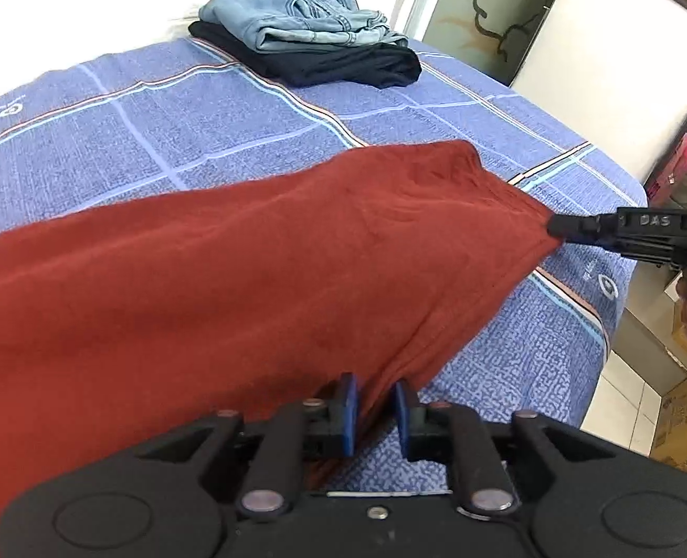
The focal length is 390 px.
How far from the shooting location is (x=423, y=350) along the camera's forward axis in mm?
177

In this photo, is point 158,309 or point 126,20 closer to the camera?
point 158,309

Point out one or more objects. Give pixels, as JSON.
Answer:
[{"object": "rust-red soft cloth pants", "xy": [235, 282]}]

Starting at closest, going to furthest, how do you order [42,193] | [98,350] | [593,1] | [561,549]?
[561,549], [98,350], [42,193], [593,1]

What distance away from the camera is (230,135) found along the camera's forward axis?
0.35m

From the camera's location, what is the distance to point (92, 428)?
0.13m

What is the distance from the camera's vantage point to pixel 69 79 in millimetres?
379

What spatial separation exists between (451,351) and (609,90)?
4.960 ft

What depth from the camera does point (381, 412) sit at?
0.504 ft

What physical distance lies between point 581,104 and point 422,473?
1.58m

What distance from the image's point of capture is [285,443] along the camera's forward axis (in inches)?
3.19

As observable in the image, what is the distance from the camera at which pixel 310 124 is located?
39.0 cm

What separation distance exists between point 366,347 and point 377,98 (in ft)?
1.33

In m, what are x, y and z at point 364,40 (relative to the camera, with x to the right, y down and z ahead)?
(0.023, -0.319, 0.460)

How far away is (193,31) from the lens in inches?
19.38

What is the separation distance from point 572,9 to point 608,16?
147 mm

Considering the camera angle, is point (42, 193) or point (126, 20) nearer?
point (42, 193)

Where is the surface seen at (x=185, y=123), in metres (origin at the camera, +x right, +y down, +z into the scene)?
(-0.156, -0.153, 0.347)
